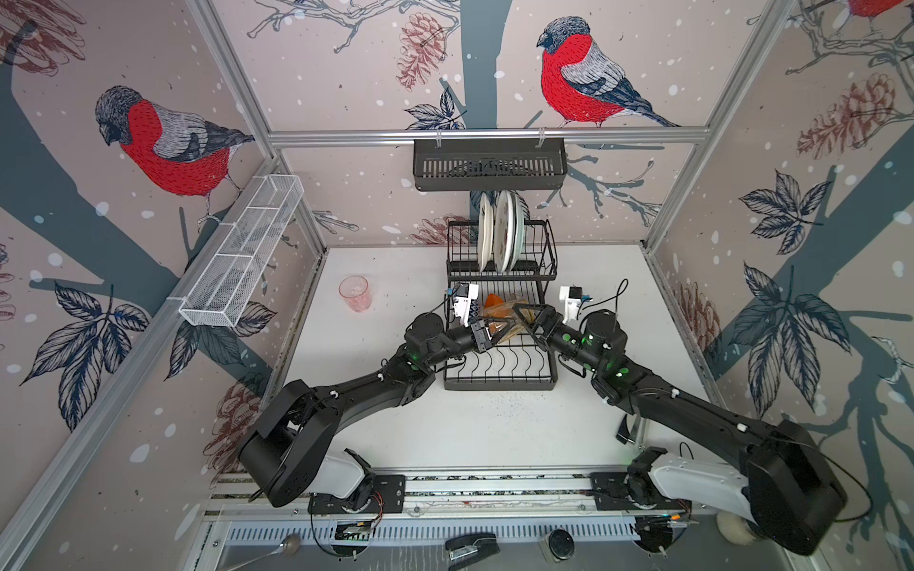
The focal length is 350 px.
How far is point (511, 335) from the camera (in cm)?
74.7
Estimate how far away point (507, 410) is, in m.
0.87
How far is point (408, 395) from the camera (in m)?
0.61
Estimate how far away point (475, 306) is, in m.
0.94
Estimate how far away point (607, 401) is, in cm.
61.1
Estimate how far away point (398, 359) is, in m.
0.68
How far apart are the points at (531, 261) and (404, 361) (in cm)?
61.7
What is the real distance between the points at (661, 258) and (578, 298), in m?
0.70
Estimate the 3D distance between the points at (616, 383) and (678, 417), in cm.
10.6
